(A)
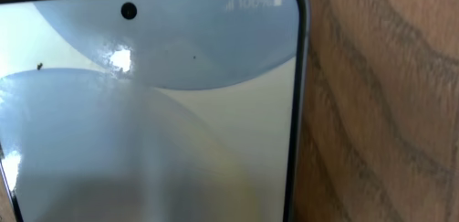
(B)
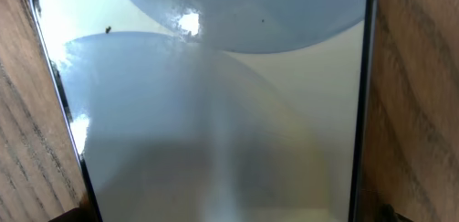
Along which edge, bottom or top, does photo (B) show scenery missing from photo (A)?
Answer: bottom
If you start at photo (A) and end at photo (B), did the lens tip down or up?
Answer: down
